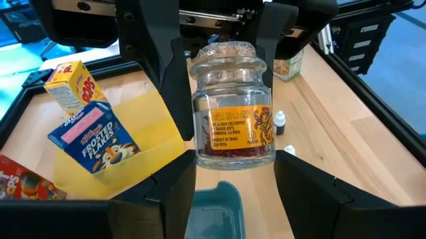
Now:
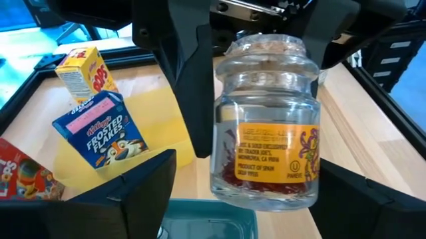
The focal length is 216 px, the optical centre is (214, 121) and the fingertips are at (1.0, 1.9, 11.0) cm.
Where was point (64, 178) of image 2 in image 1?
[65, 186]
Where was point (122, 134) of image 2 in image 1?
[114, 139]
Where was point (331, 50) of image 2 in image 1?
[287, 44]
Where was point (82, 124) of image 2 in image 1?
[76, 134]
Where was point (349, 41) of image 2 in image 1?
[301, 34]
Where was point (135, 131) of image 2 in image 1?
[126, 136]
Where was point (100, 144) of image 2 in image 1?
[95, 150]
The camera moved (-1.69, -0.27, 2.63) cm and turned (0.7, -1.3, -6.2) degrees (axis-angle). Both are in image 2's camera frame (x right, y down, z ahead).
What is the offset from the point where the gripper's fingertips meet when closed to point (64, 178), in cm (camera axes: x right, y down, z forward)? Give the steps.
In image 1: (65, 186)
Lens distortion: small
Corrected for the turn = (65, 186) rotated by (-0.7, 1.3, 6.2) degrees = (65, 172)
Parallax in y = 172 - 178 = -6 px, too small to triangulate
Depth by eye ≈ 26.8 cm
Right of the camera ≈ -18.9 cm
Down from the camera ≈ 7.2 cm
Offset = (right, down, depth) - fingertips = (-18.9, 7.2, 26.8) - (1.0, 1.9, 11.0) = (-19.9, 5.3, 15.8) cm
Would closing now pinch that exact spot? no
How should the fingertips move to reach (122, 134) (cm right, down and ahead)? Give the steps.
In image 1: (114, 139)
Lens distortion: small
Corrected for the turn = (114, 139) rotated by (-0.7, 1.3, 6.2) degrees = (118, 131)
Parallax in x = 118 - 122 = -4 px, too small to triangulate
Depth by eye ≈ 28.4 cm
Right of the camera = (x - centre x) · depth / focal length = (122 - 214) · 28.4 / 216 = -12.1 cm
Down from the camera = (y - centre y) · depth / focal length = (134 - 121) · 28.4 / 216 = 1.7 cm
Offset = (right, down, depth) - fingertips = (-12.1, 1.7, 28.4) - (1.0, 1.9, 11.0) = (-13.1, -0.2, 17.4) cm
Would closing now pinch that exact spot? no
